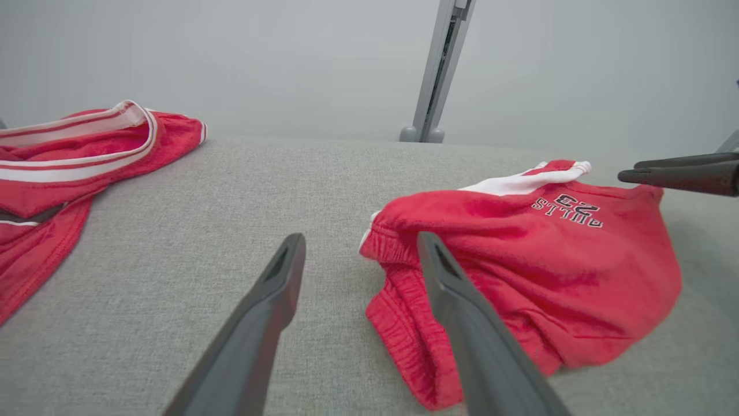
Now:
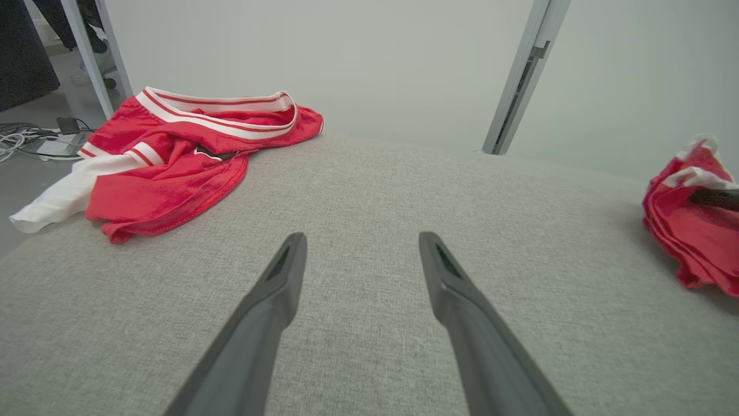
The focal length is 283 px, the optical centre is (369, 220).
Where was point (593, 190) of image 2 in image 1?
hidden
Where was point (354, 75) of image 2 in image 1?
[254, 51]
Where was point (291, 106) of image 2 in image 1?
[144, 119]
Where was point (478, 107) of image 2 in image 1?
[403, 77]
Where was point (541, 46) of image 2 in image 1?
[463, 6]
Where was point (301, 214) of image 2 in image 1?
[151, 296]
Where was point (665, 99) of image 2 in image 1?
[591, 55]
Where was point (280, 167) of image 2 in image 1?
[134, 212]
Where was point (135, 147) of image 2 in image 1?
out of view
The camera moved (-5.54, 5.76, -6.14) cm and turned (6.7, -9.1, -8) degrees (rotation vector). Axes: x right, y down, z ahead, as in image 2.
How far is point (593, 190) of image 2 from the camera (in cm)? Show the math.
In image 1: hidden, so can't triangulate
Estimated depth ≈ 34.3 cm
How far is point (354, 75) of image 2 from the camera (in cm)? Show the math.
In image 1: (254, 51)
Lens distortion: small
With the camera's turn undone = (254, 51) rotated by (-6.7, 9.1, 8) degrees = (328, 89)
Shift in x = 328 - 354 = -26 px
Pixels from centre = 328 - 369 = -41 px
Depth = (focal length · move right - pixels from centre · move ahead) / shift = (283 · (-5.54) - (-41) · (-6.14)) / (-26) = (-1567.82 - 251.74) / (-26) = -1819.56 / (-26) = 70.0 cm
